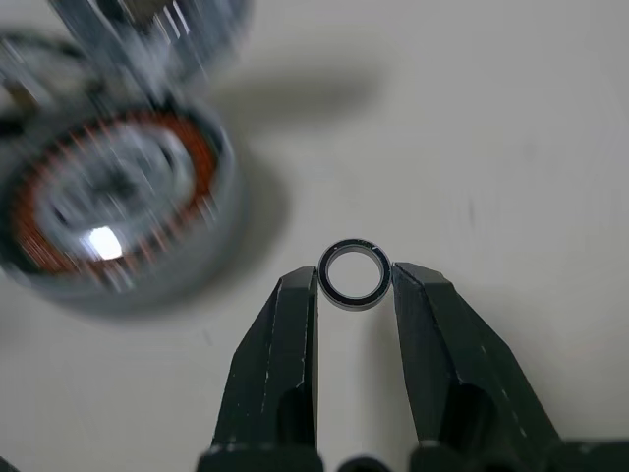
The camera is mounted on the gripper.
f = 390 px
Question: i need the depth for the point at (453, 394)
[millimeters]
Answer: 62 mm

Question: Which one is closer up, the point at (465, 253) or the point at (299, 275)?
Answer: the point at (299, 275)

Question: Tell me how far into the scene the point at (306, 237) sits, measured from the camera. [millimeters]
Answer: 152 mm

Question: Who is nearer to the camera, the point at (55, 258) or the point at (270, 299)?
Answer: the point at (270, 299)

Question: What depth does the camera see the point at (57, 49) at? [millimeters]
Answer: 208 mm

Question: Give an estimate of the distance between the point at (453, 394) and the point at (299, 275). [millimeters]
Answer: 41 mm

